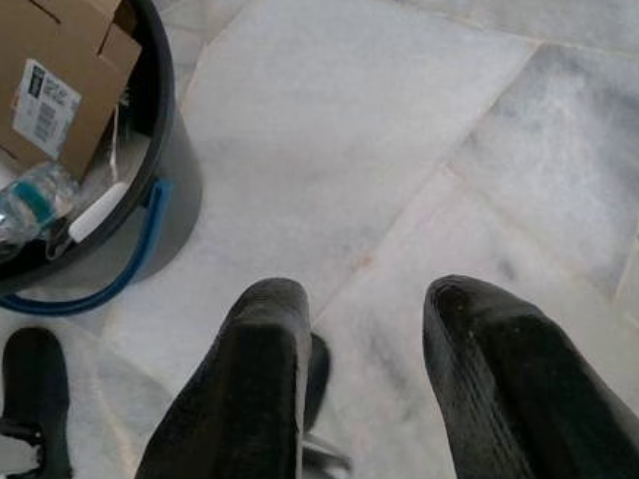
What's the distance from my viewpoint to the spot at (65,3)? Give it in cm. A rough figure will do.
40 cm
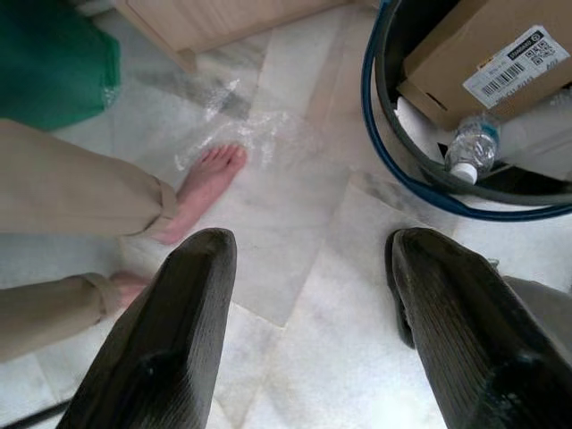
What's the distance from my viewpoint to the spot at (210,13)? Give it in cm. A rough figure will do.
59 cm
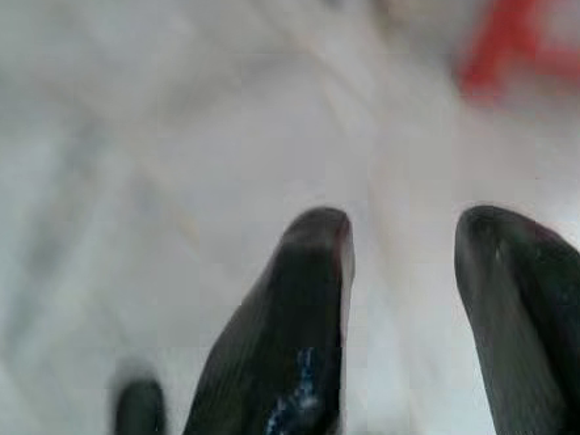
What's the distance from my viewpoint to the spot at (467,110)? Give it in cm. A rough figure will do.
81 cm
